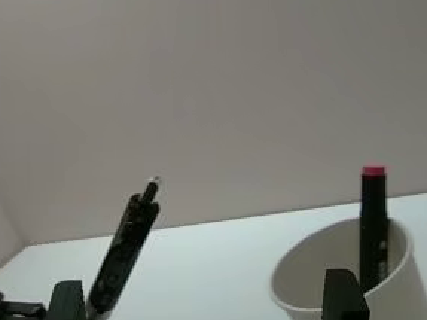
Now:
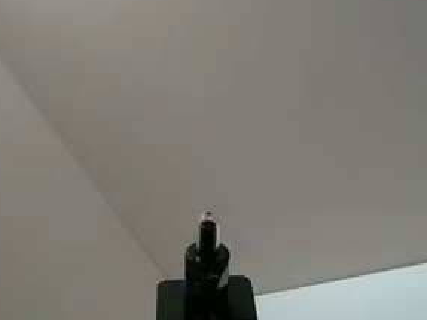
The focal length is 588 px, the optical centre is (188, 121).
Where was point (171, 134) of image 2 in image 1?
[33, 74]
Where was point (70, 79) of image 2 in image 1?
out of view
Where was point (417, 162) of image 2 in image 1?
[254, 129]
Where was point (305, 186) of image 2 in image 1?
[155, 138]
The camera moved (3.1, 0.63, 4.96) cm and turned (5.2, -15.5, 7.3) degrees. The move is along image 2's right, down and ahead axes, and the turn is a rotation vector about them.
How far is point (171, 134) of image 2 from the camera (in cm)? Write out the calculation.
Match in image 1: (33, 74)
Lens distortion: small
Corrected for the turn = (33, 74) rotated by (-5.2, 15.5, -7.3) degrees = (194, 138)
Shift in x = 194 - 171 = 23 px
Pixels from centre = 194 - 188 = 6 px
Depth = (focal length × move right - pixels from centre × move ahead) / shift = (588 × 3.1 - 6 × 4.96) / 23 = (1822.8 - 29.76) / 23 = 1793.04 / 23 = 78.0 cm
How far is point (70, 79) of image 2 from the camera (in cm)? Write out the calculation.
Match in image 1: out of view, so can't triangulate
Estimated depth ≈ 87.2 cm
